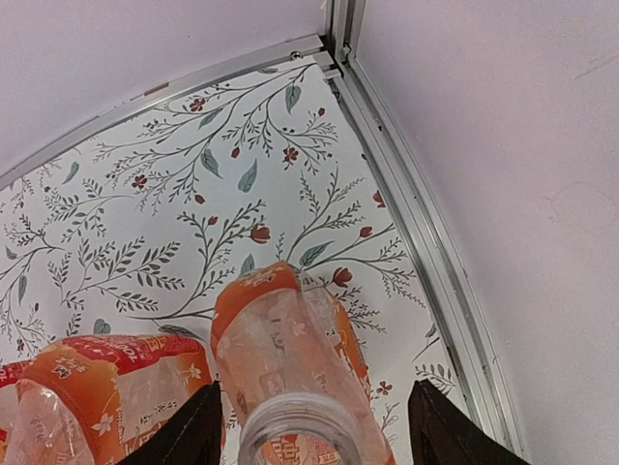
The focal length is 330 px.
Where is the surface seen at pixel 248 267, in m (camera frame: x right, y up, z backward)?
(-0.050, -0.030, -0.260)

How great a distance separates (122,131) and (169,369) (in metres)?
0.240

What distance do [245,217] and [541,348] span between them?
26.7 cm

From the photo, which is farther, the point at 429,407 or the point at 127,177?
the point at 127,177

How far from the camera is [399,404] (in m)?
0.235

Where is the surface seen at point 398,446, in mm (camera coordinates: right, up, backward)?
(73, -178, -226)

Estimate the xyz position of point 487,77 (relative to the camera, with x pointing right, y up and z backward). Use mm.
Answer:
(115, 100, -178)

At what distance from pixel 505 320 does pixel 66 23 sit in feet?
1.514

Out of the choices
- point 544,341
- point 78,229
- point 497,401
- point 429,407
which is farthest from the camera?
point 78,229

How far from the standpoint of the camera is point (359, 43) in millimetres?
336

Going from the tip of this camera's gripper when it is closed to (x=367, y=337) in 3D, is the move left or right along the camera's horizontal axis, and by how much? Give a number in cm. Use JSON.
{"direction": "right", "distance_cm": 4.3}

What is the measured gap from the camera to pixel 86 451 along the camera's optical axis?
92 mm

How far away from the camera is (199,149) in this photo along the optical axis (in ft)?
0.931

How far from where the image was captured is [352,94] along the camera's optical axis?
321mm

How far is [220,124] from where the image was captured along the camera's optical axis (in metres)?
0.290

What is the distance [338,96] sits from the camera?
0.304 metres

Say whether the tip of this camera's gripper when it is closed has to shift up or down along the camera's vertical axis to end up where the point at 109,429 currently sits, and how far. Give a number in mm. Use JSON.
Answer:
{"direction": "down", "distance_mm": 35}

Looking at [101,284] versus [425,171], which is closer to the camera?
[101,284]

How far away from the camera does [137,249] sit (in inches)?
10.31

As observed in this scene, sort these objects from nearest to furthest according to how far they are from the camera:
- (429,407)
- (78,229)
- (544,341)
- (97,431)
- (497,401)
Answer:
(429,407) → (97,431) → (544,341) → (497,401) → (78,229)

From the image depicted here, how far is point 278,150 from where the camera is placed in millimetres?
284

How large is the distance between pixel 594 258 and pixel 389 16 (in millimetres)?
257

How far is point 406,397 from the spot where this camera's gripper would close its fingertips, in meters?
0.182

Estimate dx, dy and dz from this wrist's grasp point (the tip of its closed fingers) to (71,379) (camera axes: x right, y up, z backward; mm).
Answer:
(-106, -12, -14)

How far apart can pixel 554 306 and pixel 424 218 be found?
0.463ft

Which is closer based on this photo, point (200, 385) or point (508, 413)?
point (200, 385)

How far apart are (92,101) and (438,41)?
341 mm
